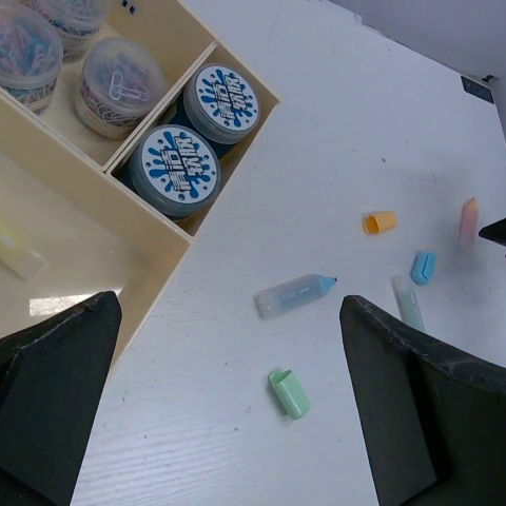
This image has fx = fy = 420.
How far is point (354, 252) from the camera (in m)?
0.48
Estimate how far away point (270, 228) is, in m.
0.42
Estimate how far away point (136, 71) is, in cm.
31.5
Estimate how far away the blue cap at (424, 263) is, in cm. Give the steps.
Real size ≈ 4.5 cm
Edges: (419, 285), (428, 252)
Size in the image = sqrt((428 - 419)^2 + (285 - 252)^2) = 34 px
Depth = focal length * real size / size in the image = 420 * 4.5 / 34 = 55.6 cm
